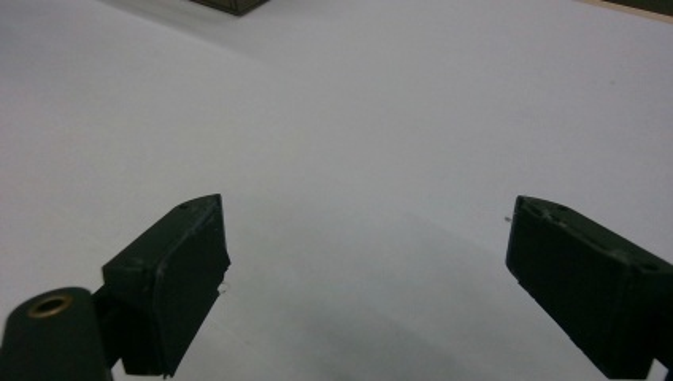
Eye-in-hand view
- Depth reading at the spot at pixel (391, 126)?
A: 7.9in
B: 3.8in
C: 1.9in
- A
- Can you tell me whether the spot at pixel (259, 107) or the spot at pixel (354, 180) is closer to the camera?
A: the spot at pixel (354, 180)
B: the spot at pixel (259, 107)
- A
- camera to the spot at pixel (143, 61) distance pls
A: 14.2in
B: 9.2in
- B
- What distance separates the spot at pixel (299, 92) from the camera?
A: 8.5in
B: 13.3in
C: 20.6in
D: 31.9in
- A
- How far does the spot at pixel (143, 61) sit from the spot at pixel (354, 180)?
A: 1.5in
B: 3.2in
C: 6.9in
- C
- What depth does the camera see the spot at pixel (397, 129) at?
A: 7.8in
B: 12.1in
- A
